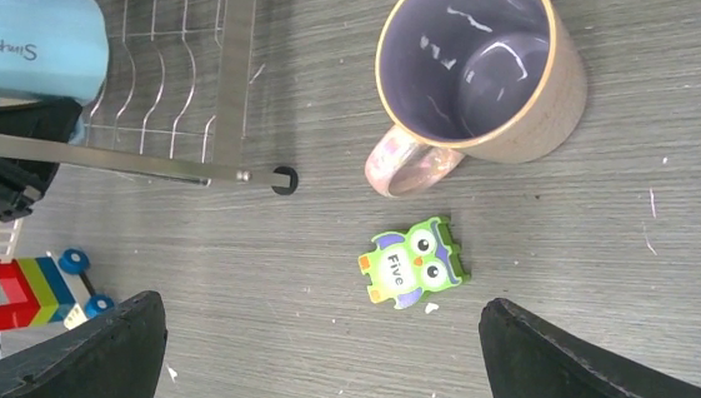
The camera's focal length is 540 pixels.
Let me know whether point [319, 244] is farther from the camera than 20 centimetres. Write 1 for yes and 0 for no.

1

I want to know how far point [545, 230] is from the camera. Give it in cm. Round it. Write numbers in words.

Thirty-five centimetres

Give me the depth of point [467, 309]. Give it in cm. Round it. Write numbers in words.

Thirty-seven centimetres

